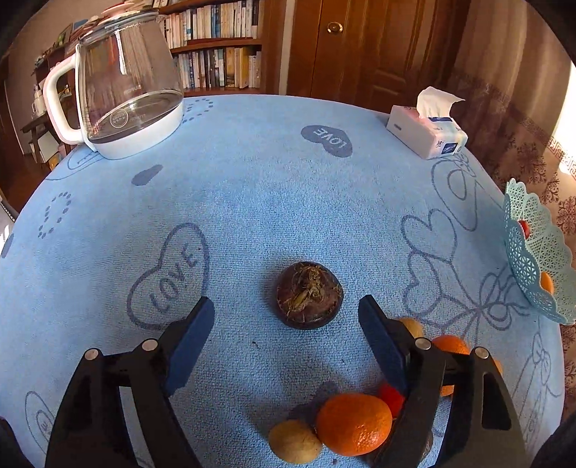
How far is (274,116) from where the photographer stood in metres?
0.283

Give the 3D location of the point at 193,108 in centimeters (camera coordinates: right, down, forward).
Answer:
(-14.7, -19.8, 29.2)

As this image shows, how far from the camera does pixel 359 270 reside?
153 millimetres

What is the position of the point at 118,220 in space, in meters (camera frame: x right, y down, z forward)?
(-0.147, -0.012, 0.155)

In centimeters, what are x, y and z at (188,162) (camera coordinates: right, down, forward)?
(-10.1, -7.3, 20.6)

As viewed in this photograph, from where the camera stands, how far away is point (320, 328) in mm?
127

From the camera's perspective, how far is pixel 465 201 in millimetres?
218

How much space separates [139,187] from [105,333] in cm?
13.7

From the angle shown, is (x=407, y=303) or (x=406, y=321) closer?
(x=406, y=321)

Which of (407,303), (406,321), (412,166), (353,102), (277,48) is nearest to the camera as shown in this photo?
(406,321)

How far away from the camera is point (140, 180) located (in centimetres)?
18.5

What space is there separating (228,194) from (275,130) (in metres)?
0.126

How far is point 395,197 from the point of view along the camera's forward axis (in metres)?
0.203

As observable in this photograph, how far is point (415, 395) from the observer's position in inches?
1.76

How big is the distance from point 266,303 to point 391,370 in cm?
8.5

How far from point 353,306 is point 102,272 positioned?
184mm

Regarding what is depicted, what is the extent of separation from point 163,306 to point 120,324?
36mm

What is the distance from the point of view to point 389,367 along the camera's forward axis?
6.9 centimetres

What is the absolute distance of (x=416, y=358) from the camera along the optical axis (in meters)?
0.062

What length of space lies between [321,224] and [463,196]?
21.2cm

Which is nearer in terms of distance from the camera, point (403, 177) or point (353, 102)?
point (403, 177)

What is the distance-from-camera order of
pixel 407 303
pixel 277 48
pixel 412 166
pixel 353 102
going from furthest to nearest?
pixel 353 102 > pixel 277 48 > pixel 412 166 > pixel 407 303
